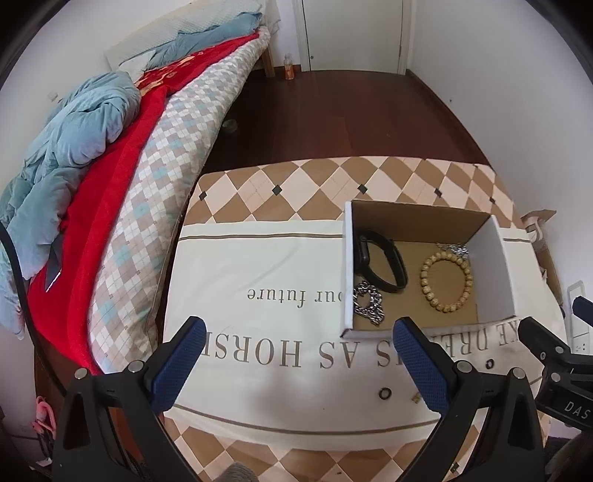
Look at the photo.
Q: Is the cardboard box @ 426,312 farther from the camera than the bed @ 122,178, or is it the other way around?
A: The bed
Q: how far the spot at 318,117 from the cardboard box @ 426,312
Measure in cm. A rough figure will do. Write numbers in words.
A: One hundred twenty-three centimetres
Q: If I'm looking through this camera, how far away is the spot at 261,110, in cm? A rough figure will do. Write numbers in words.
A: One hundred twenty-three centimetres
